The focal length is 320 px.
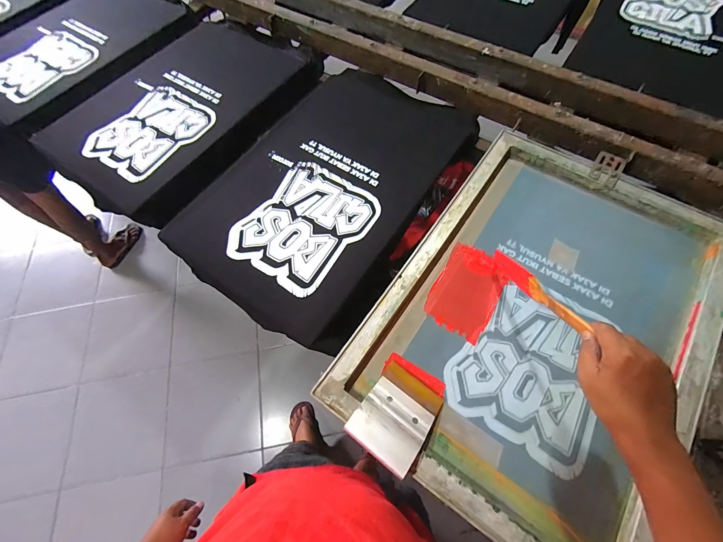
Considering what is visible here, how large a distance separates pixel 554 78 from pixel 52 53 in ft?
4.443

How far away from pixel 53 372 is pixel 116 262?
558mm

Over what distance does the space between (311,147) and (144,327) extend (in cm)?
135.3

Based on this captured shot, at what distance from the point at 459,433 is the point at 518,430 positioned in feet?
0.287

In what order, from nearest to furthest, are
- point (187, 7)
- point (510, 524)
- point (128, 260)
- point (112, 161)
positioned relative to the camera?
point (510, 524) → point (112, 161) → point (187, 7) → point (128, 260)

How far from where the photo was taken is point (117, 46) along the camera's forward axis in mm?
927

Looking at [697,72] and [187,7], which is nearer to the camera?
[697,72]

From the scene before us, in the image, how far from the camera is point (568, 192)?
65.0 cm

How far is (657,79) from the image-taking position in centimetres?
83.3

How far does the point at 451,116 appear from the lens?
73.3 centimetres

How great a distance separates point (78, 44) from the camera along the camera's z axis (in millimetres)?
912

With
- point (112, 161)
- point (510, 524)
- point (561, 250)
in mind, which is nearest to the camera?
point (510, 524)

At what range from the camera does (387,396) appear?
46.6cm

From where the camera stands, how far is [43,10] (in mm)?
1039

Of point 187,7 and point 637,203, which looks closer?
point 637,203

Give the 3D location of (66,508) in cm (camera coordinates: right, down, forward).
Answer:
(-114.1, 92.0, 122.3)

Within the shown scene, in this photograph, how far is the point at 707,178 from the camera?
1.985ft

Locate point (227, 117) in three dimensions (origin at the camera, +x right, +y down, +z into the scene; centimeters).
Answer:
(-33.3, -38.2, 78.5)

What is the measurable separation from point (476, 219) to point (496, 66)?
0.449m

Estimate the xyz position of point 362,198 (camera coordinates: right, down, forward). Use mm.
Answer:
(2, -153, 663)

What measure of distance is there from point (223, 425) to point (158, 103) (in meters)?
1.177

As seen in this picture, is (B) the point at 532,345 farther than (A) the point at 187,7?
No

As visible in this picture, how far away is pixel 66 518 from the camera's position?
4.015 feet
